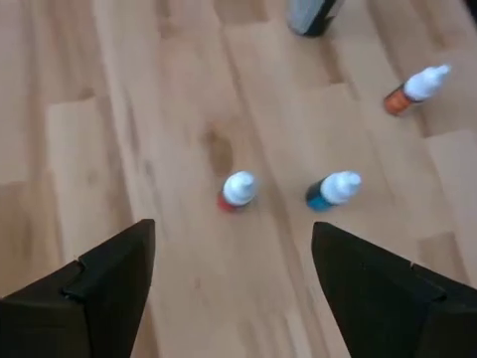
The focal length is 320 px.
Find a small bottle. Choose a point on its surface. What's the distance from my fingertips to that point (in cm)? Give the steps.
Where the fingertips would meet: at (240, 238), depth ≈ 11.0 cm
Small bottle: at (423, 84), depth ≈ 20.8 cm
Forward = object depth − fingertip depth = 20.8 − 11.0 = 9.8 cm
Right of the fingertips ≈ 12.9 cm
Down from the fingertips ≈ -8.3 cm
Straight-line distance = √(forward² + right² + down²) = √(9.8² + 12.9² + (-8.3)²) = 18.2 cm
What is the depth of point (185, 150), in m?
0.22
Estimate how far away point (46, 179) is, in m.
0.20
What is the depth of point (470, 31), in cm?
27.4
